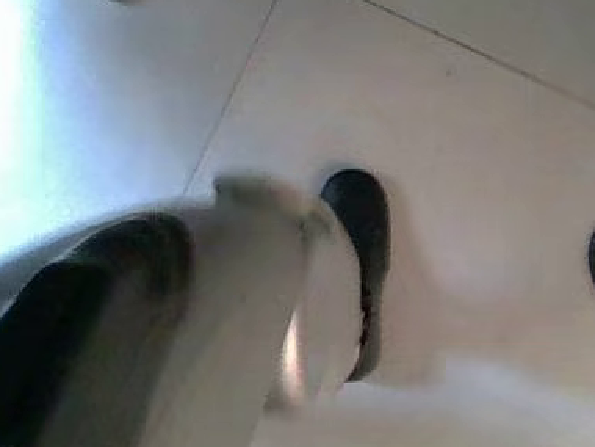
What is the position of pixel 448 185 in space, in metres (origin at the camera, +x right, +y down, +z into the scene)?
(0.143, -0.036, 0.590)

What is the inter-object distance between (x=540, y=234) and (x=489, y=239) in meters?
0.048

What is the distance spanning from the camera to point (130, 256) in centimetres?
8.6

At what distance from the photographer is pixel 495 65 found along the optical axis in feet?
1.873

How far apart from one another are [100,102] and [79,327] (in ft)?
2.026

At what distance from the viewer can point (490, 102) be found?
0.576m

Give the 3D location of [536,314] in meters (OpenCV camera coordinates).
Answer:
(0.223, 0.085, 0.586)

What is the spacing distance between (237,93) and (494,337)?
340mm

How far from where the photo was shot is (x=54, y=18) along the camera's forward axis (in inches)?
25.46

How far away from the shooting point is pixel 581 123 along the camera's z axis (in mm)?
563

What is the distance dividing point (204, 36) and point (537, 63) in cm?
32.3

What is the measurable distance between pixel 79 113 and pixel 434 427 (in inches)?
18.45

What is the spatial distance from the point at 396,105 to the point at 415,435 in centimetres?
31.4

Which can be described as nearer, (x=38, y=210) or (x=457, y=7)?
(x=457, y=7)

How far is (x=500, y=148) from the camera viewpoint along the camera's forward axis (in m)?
0.578

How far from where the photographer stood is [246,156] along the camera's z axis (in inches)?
24.64

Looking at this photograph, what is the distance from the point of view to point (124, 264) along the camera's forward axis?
0.274 ft

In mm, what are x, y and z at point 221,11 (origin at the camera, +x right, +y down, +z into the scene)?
(-75, -208, 613)

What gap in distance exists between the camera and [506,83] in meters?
0.571
